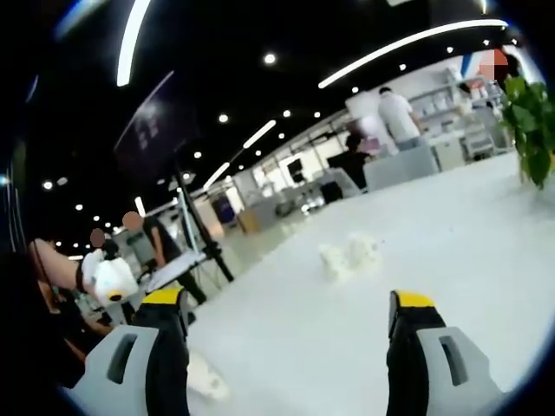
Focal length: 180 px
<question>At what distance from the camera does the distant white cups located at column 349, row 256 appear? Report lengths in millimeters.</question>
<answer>Looks like 393 mm.</answer>
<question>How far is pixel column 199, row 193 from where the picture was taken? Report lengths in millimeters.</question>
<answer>Maybe 5031 mm.</answer>
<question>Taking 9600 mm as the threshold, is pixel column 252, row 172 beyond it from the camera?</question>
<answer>No</answer>
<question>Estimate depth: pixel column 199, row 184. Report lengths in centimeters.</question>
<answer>Around 503.7 cm.</answer>
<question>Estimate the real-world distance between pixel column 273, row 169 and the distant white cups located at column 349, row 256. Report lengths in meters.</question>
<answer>Roughly 5.334 m in a straight line.</answer>
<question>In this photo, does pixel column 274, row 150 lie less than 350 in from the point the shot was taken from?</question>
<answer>Yes</answer>
